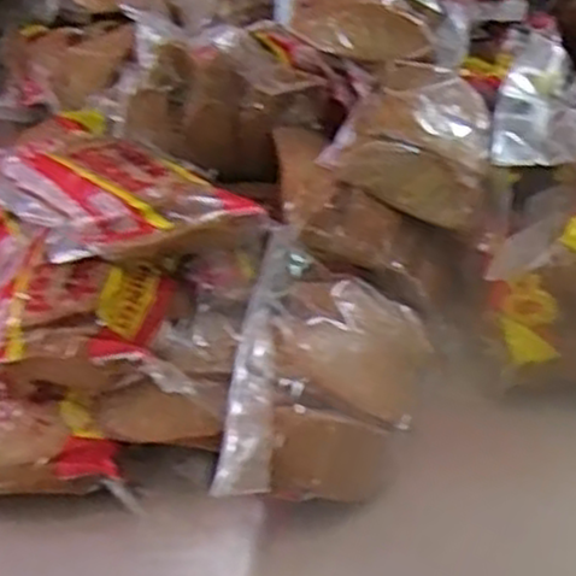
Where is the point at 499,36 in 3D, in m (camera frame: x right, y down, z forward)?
(0.149, -0.177, 0.606)

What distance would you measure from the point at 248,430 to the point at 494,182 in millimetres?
215

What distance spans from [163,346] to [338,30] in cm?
20.9

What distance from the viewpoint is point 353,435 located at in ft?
1.454

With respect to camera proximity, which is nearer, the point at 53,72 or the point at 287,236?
the point at 287,236

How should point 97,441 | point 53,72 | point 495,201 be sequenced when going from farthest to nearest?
point 53,72, point 495,201, point 97,441

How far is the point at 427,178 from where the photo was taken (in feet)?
1.639

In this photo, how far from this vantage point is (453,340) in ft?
1.712

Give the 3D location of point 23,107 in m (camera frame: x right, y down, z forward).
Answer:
(-0.188, -0.129, 0.640)

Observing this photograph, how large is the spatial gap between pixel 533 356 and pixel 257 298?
161 mm

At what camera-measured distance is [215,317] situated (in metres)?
0.474

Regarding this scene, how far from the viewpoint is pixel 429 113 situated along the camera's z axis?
0.511 m

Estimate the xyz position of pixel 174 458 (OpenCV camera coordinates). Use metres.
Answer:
(-0.060, 0.090, 0.477)

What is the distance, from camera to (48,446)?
1.509 feet

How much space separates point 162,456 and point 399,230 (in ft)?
0.596

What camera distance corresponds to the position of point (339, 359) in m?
0.449

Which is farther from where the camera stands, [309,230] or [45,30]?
[45,30]

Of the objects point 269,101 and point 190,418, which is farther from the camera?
point 269,101

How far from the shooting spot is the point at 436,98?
20.55 inches

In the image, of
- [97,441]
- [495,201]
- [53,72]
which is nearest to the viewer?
[97,441]

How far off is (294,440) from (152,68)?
25.3 cm

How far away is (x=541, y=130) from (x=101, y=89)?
0.294m

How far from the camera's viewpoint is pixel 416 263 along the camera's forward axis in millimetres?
511
